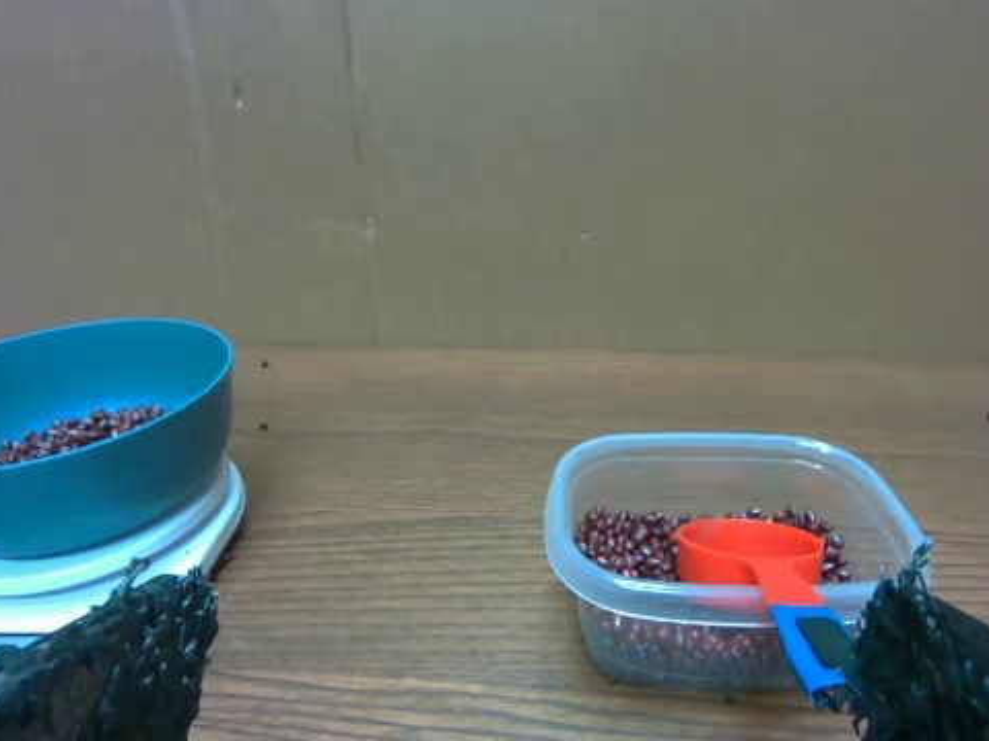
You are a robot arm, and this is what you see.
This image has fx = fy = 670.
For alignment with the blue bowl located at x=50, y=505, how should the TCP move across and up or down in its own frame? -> left 216 mm, down 104 mm
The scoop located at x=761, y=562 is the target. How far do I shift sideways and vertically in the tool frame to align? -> right 87 mm, down 112 mm
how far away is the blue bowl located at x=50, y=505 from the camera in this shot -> ~289 mm
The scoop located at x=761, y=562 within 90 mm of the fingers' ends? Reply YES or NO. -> NO
